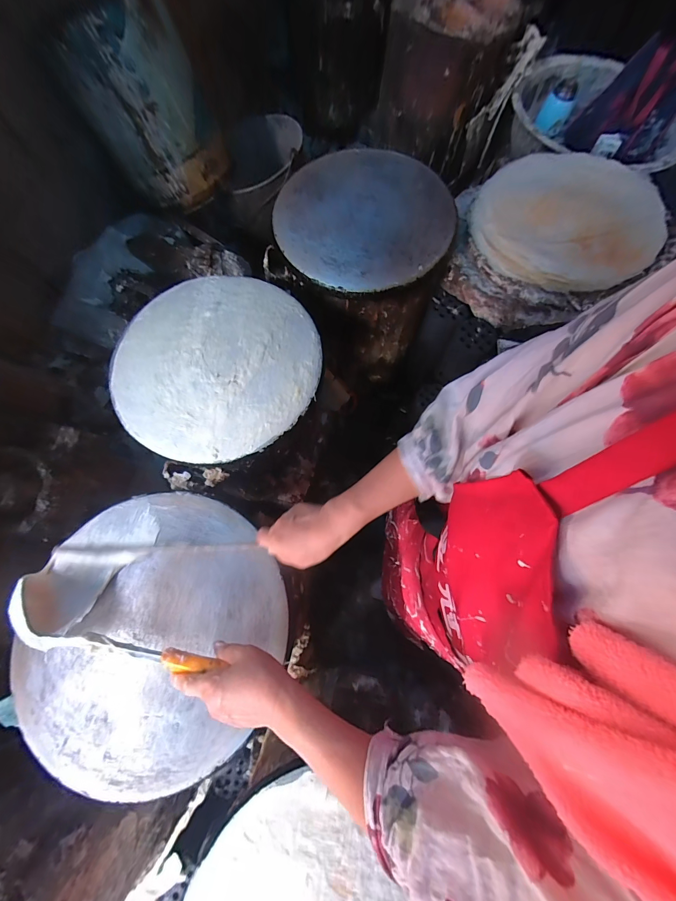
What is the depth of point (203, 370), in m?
0.576
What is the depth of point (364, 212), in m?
0.654
